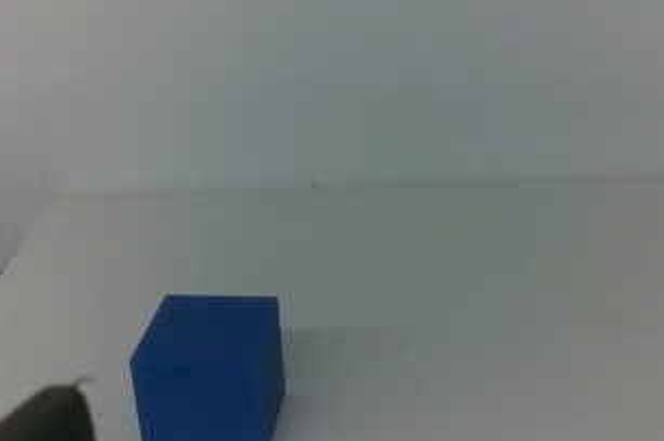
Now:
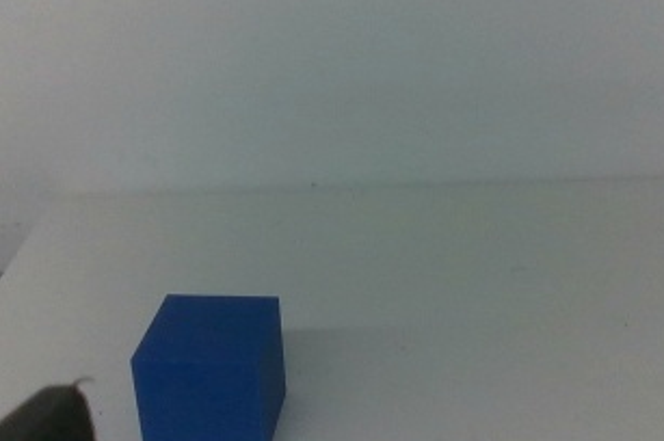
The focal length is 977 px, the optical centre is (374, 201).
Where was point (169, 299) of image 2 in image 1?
[168, 299]
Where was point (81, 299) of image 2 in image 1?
[80, 299]
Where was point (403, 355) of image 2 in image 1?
[403, 355]
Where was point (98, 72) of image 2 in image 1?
[97, 72]
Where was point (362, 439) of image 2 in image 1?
[362, 439]
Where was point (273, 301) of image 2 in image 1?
[272, 301]
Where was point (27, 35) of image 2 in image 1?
[25, 35]
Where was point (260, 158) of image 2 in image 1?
[260, 158]
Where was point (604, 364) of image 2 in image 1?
[604, 363]
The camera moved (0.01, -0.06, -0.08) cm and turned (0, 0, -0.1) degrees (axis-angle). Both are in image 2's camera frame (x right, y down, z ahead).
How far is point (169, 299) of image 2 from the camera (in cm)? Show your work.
In image 1: (168, 299)
Lens distortion: small
Without the rotation = (168, 299) rotated by (0, 0, 0.1) degrees = (168, 299)
Shift in x = 168 - 169 = -1 px, too small to triangulate
Depth: about 42.7 cm
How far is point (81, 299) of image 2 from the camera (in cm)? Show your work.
In image 1: (80, 299)
Lens distortion: small
Without the rotation = (80, 299) rotated by (0, 0, 0.1) degrees = (80, 298)
Shift in x = 80 - 81 = -1 px, too small to triangulate
Depth: about 53.4 cm
